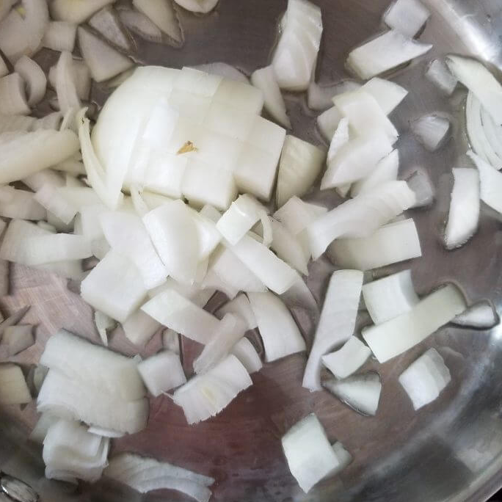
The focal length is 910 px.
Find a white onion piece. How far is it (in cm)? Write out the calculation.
Pixel: (334, 321)
Edges: (308, 389), (353, 271)
Size in pixels = √((353 - 308)² + (389 - 271)²) = 126 px
Actual size ≈ 5.0 cm
Depth = focal length · actual size / size in pixels = 910 · 5.0 / 126 = 36.1 cm
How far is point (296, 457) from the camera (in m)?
0.36
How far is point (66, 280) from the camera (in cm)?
37.0
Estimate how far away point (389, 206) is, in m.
0.36
